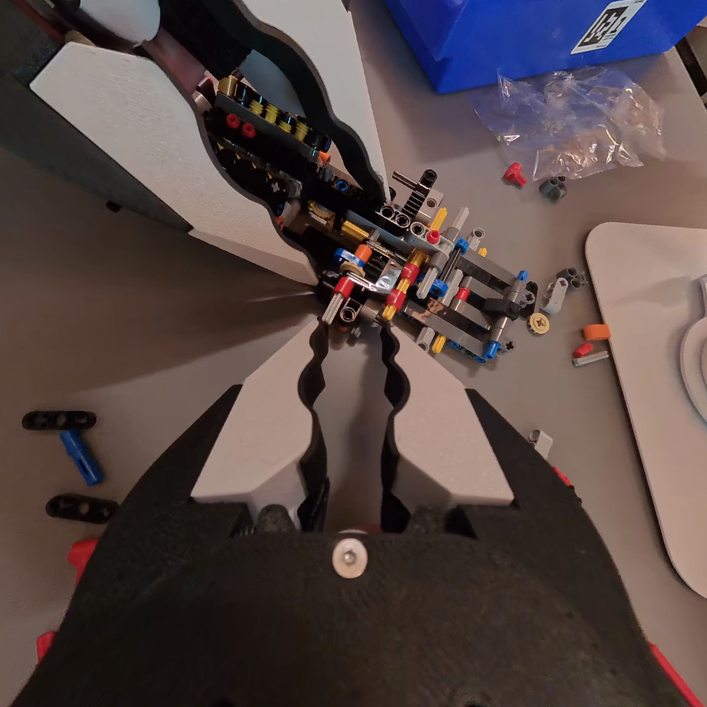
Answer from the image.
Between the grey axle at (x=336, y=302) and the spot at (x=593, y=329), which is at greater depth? spot at (x=593, y=329)
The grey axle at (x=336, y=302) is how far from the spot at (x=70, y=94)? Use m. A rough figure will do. 0.10
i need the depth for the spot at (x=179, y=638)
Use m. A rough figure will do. 0.04
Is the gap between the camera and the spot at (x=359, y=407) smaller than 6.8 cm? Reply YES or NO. NO
